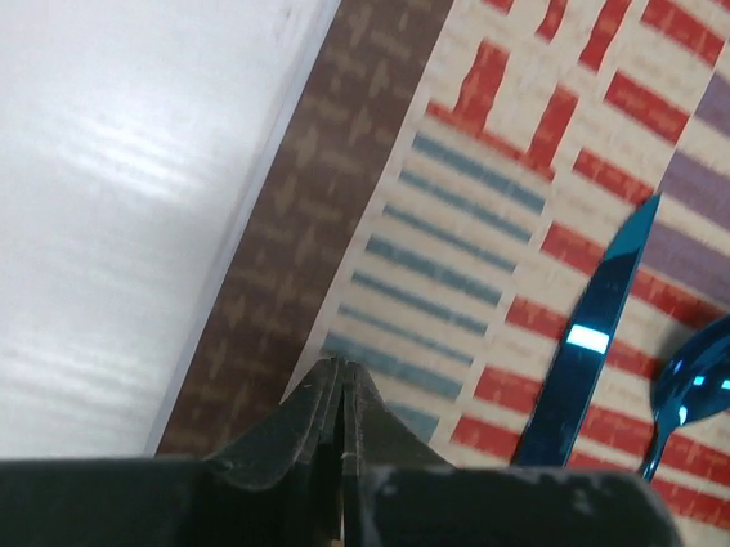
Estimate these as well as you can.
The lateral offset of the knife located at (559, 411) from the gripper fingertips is 7.2 centimeters right.
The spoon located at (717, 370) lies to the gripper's right.
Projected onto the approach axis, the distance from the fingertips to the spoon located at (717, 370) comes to 1.0 centimeters.
